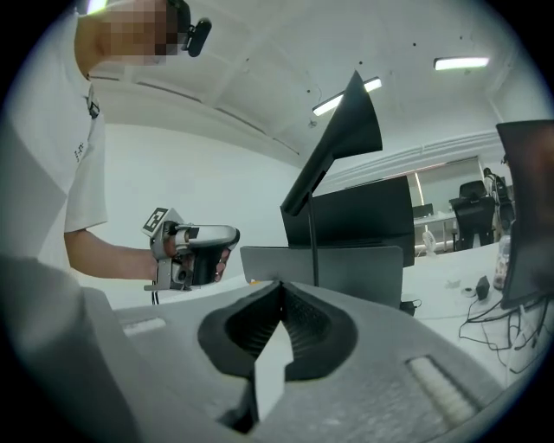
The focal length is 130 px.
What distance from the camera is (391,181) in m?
0.405

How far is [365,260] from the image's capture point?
0.342 metres

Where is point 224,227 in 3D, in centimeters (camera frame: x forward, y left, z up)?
(19.0, 8.2, -1.4)

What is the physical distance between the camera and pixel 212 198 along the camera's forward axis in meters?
1.574

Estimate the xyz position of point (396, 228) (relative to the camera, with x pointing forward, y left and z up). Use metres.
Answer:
(0.420, -0.471, -0.039)

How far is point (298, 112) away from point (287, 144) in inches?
42.68

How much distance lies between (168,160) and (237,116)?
1827 millimetres

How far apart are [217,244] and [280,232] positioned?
220.6 centimetres

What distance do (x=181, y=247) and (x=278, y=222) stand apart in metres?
2.202

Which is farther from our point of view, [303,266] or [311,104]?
[311,104]

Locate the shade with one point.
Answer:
(342, 139)

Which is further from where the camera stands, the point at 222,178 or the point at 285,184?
the point at 285,184

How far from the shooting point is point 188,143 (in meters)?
1.408

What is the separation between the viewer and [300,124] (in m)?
2.864

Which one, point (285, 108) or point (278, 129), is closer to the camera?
point (285, 108)

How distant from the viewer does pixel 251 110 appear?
2.257 meters

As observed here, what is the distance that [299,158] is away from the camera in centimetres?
382.3

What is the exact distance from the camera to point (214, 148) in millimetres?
1695
